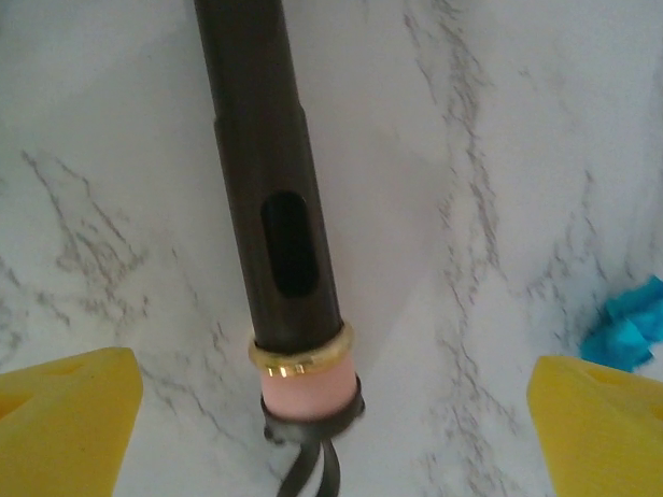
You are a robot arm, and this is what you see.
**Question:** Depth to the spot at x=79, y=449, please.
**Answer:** 3.0 inches.

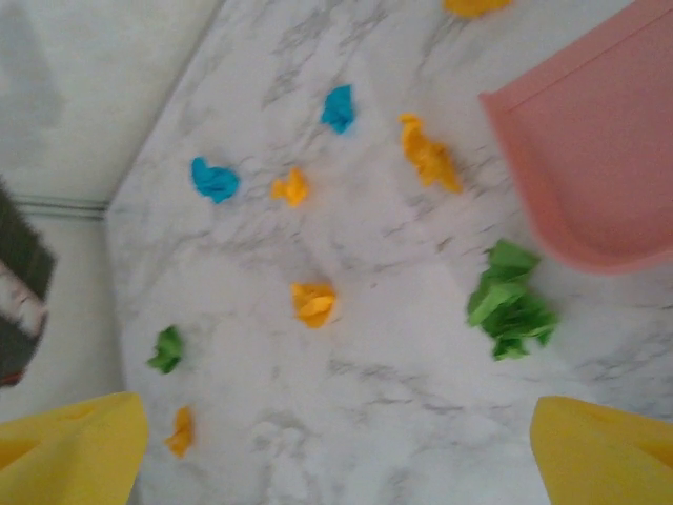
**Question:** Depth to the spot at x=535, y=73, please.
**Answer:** 9.2 inches.

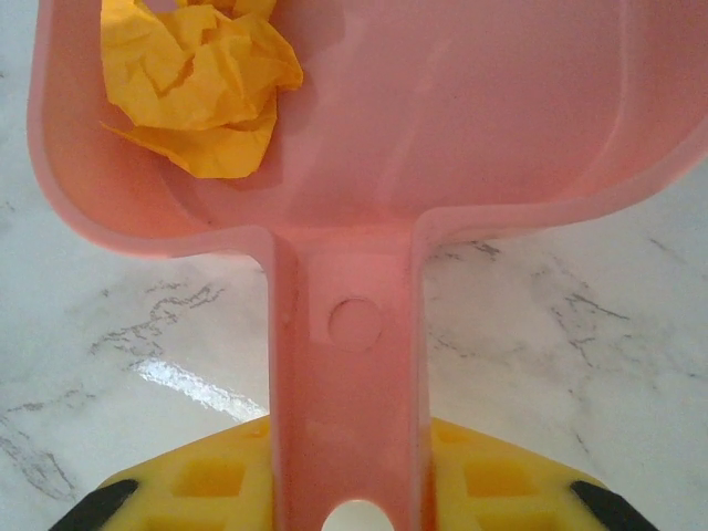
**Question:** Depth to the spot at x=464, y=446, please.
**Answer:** 2.9 inches.

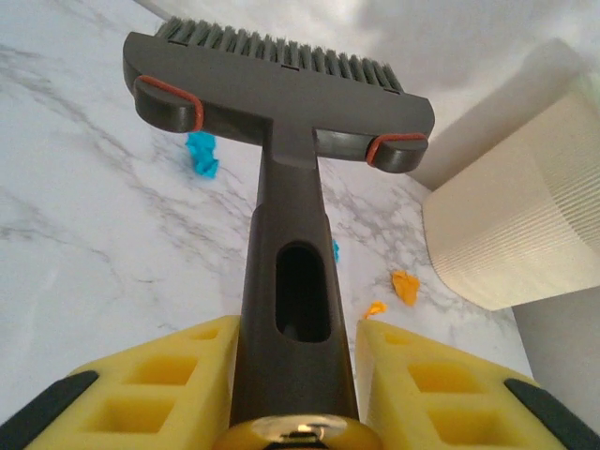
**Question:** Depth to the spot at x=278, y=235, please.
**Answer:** 3.8 inches.

